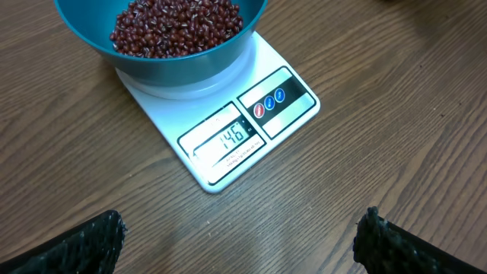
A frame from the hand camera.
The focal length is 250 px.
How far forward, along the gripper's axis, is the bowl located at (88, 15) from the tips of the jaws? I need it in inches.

6.4

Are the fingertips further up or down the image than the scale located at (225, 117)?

Down.

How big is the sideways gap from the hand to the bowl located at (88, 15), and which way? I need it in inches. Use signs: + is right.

-5.2

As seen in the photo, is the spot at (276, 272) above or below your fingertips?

Below.

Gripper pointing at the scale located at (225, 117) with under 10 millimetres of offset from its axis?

No.

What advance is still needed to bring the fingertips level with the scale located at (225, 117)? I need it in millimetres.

156

